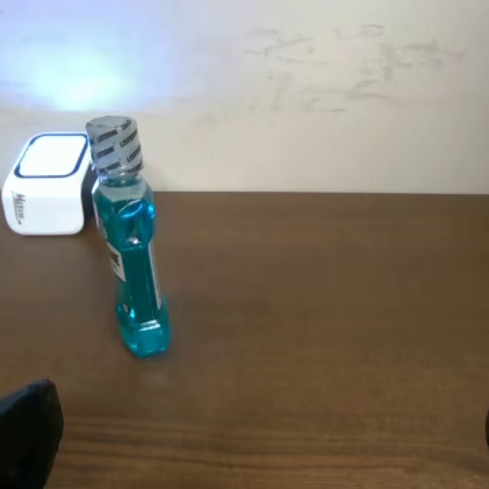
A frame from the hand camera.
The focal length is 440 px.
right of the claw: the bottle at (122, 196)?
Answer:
no
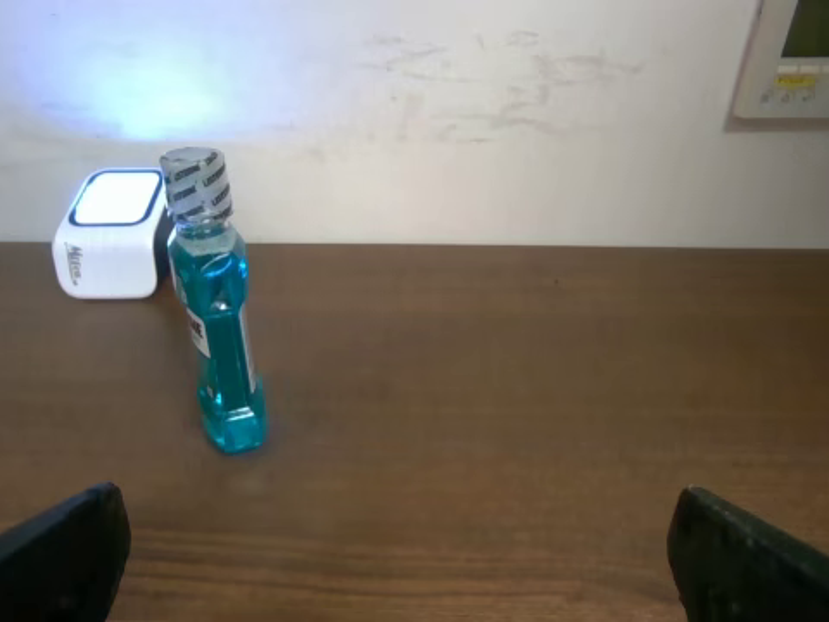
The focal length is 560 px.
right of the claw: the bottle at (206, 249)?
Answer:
no
